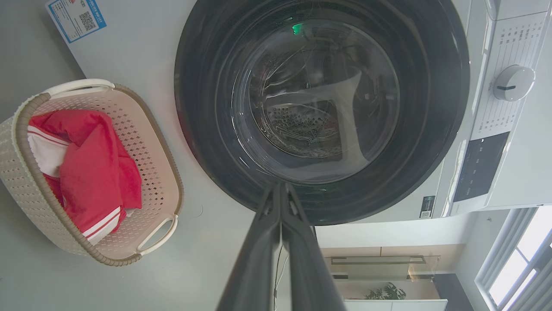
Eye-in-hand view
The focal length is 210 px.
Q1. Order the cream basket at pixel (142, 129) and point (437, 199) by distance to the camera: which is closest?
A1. Going with the cream basket at pixel (142, 129).

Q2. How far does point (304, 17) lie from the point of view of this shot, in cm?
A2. 31 cm or so.

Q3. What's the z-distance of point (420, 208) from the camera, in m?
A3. Looks like 0.48 m.

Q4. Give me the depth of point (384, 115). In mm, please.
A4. 367 mm, roughly.

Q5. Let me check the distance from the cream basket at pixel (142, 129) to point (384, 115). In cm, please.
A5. About 44 cm, straight-line.

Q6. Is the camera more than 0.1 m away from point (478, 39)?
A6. yep

